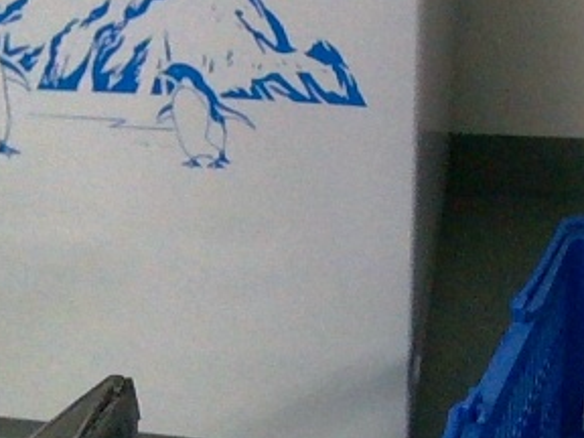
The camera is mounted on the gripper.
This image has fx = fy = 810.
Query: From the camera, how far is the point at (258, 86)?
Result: 23.6 in
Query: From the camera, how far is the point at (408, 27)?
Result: 22.0 in
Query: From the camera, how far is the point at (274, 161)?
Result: 24.7 in
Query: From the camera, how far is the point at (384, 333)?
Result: 27.6 in
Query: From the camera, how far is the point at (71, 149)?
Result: 25.9 in
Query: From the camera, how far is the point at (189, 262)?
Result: 27.1 in
